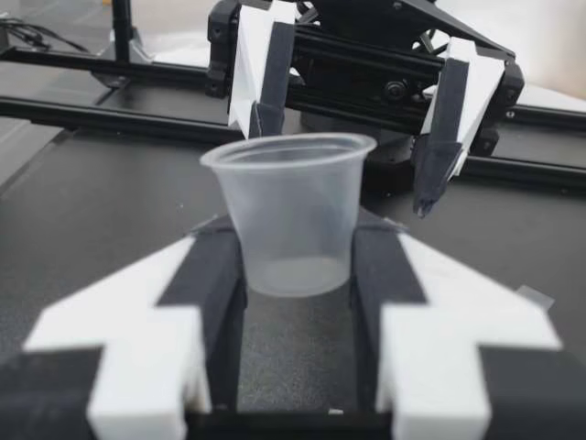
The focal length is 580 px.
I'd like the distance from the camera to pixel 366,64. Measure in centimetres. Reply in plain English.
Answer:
From the lens, pixel 366,64 is about 26.1 centimetres away.
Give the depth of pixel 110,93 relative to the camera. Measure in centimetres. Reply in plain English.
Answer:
Pixel 110,93 sits 74.8 centimetres from the camera.
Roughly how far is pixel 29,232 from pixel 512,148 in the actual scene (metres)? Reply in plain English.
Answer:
The real-world distance between pixel 29,232 and pixel 512,148 is approximately 0.532 metres.
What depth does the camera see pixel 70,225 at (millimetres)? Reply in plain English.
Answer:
Pixel 70,225 lies at roughly 492 millimetres from the camera.
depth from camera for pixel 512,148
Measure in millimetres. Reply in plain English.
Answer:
Looking through the camera, pixel 512,148 is about 691 millimetres away.
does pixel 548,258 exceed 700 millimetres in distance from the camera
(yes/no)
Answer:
no
